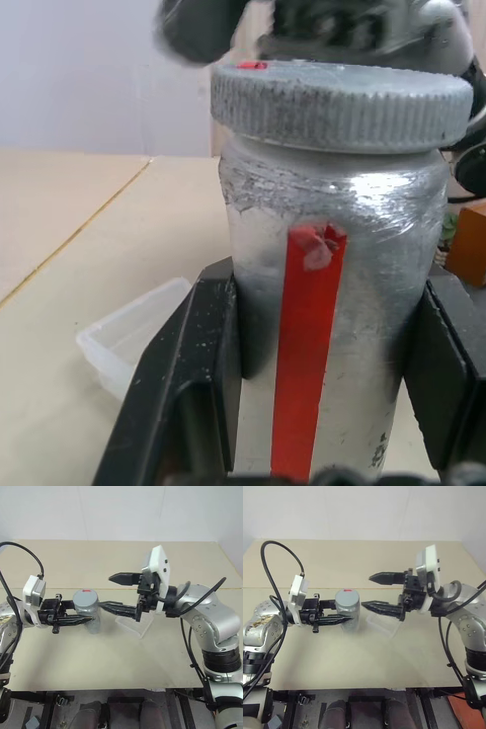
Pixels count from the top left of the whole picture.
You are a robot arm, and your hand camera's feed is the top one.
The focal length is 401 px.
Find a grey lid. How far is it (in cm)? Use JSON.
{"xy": [339, 100], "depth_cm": 5.7}
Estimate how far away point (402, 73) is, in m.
0.076
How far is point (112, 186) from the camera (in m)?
0.523
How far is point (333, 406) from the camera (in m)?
0.080
